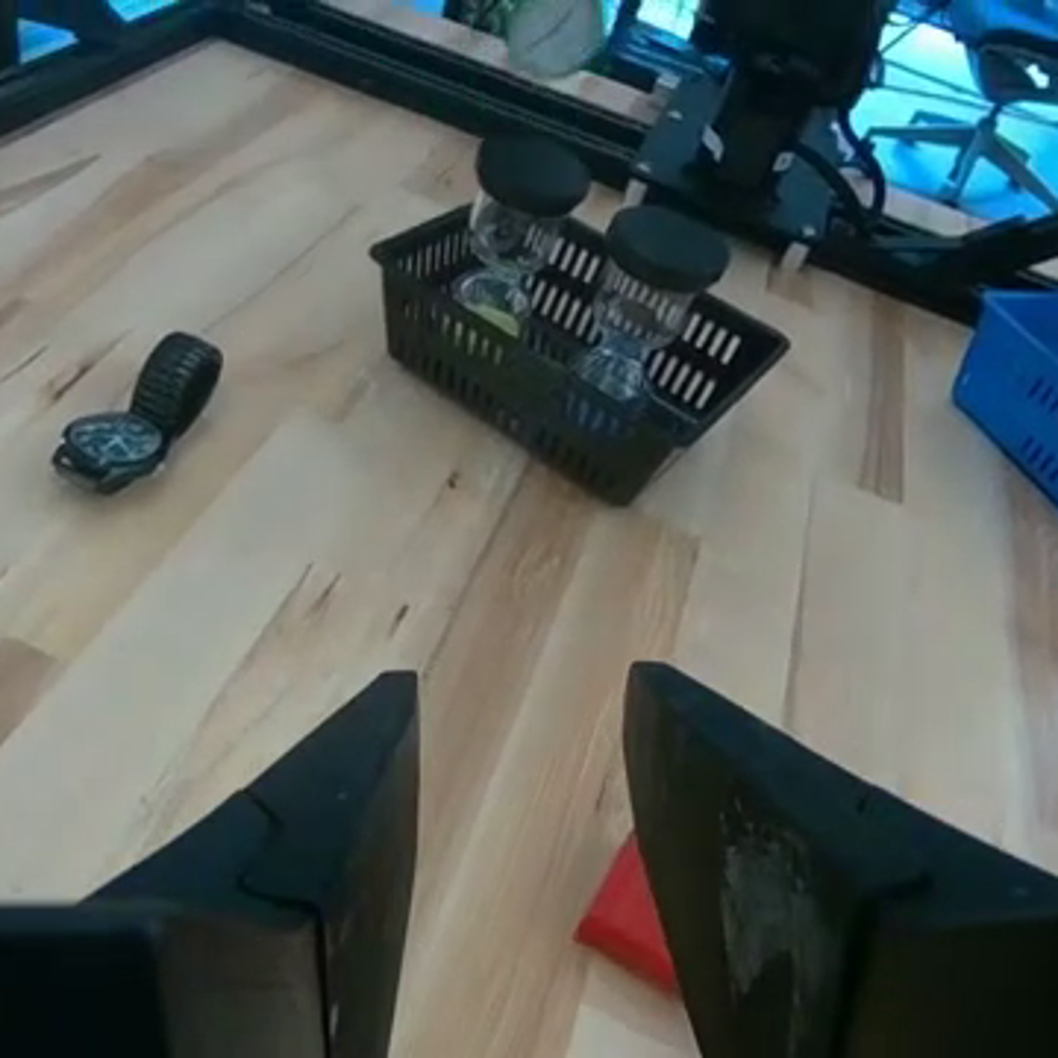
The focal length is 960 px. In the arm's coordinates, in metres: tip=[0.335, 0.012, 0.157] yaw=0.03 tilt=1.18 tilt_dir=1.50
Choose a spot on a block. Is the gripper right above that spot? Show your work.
Block: pixel (624, 906)
Going straight down, the gripper lands: below the picture
Offset right in the picture ≈ 0.073 m
Offset up in the picture ≈ 0.055 m
Picture right, in the arm's axes = (cos(yaw), sin(yaw)) = (cos(0.03), sin(0.03)) = (1.000, 0.030)
Picture up, in the arm's axes = (-sin(yaw), cos(yaw)) = (-0.030, 1.000)
Move = offset right * picture right + offset up * picture up = 0.073 * (1.000, 0.030) + 0.055 * (-0.030, 1.000) = (0.071, 0.057) m
Goal = tip + move = (0.335, 0.012) + (0.071, 0.057) = (0.406, 0.069) m
Length of the move = sqrt(0.071^2 + 0.057^2) = 0.091 m
Lined up (within 0.02 m)? 0.091 >= 0.02, so no
